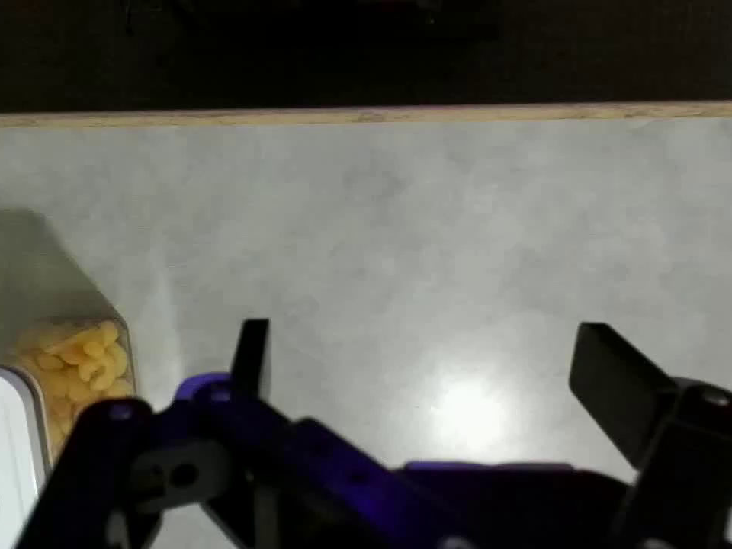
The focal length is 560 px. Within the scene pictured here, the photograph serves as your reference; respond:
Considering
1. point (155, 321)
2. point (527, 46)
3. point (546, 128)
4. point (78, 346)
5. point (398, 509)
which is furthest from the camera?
point (527, 46)

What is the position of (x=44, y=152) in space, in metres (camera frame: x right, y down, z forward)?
(-0.265, -0.101, 0.443)

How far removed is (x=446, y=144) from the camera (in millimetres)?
439

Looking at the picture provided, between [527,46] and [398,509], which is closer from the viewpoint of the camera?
[398,509]

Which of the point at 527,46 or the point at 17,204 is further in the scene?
the point at 527,46

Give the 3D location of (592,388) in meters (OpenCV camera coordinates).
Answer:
(0.059, 0.030, 0.153)

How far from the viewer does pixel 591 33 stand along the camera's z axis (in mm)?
1152

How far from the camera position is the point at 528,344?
46.5 centimetres

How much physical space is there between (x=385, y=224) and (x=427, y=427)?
0.175 m

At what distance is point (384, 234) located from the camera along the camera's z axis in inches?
17.74

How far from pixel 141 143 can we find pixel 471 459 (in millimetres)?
379

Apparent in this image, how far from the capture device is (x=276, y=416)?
0.342ft

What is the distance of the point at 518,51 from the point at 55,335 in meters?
1.047

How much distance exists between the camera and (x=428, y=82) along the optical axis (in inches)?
45.93

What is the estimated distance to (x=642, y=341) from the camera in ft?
1.524

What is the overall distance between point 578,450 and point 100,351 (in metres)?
0.397

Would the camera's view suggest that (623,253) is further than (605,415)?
Yes

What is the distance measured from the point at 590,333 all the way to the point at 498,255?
30.4 cm

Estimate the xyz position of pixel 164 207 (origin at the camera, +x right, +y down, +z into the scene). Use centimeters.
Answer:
(-16.6, -5.5, 44.9)

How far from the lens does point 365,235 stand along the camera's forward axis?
451mm

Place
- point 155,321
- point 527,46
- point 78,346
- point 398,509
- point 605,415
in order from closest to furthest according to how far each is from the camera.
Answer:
1. point 398,509
2. point 605,415
3. point 78,346
4. point 155,321
5. point 527,46

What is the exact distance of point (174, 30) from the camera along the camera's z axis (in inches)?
45.41

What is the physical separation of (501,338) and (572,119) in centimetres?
17.7
